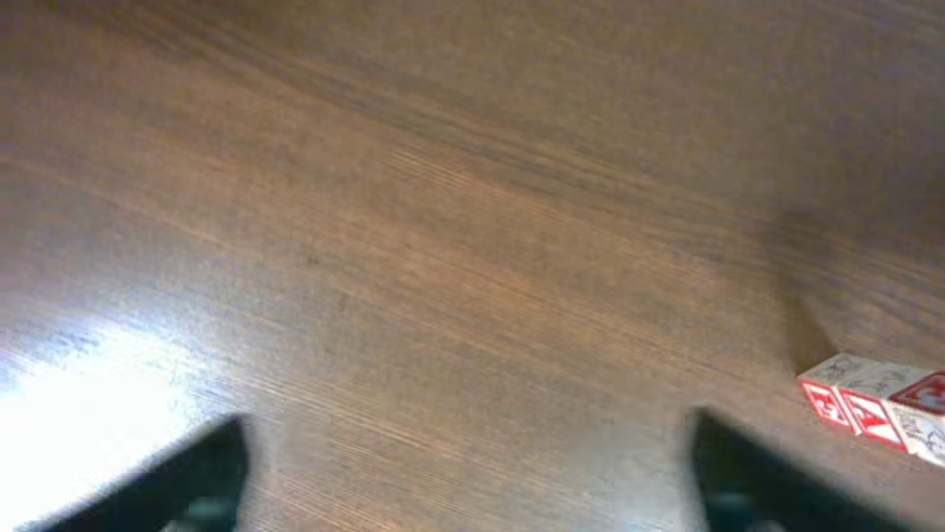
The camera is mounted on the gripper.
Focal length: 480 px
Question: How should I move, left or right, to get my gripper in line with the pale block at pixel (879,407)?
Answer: Right.

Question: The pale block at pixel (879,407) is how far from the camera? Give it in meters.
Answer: 0.235 m.

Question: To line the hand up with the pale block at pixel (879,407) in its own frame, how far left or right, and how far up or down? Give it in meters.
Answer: Right: 0.201 m; down: 0.093 m.

